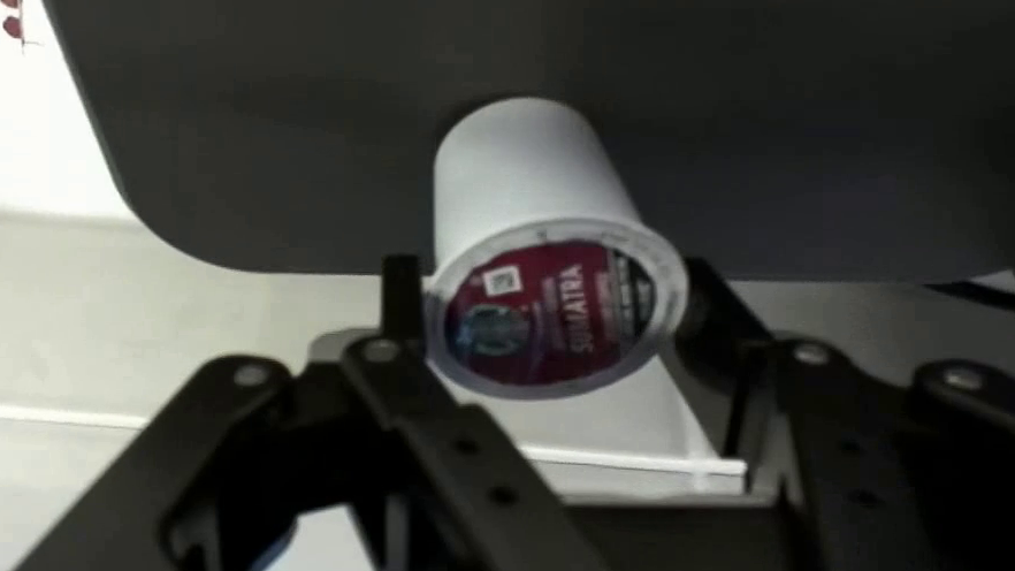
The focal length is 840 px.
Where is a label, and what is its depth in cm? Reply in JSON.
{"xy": [551, 307], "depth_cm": 15.4}
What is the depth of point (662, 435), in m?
0.335
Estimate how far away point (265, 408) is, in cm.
11.0
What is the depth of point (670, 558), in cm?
8.7
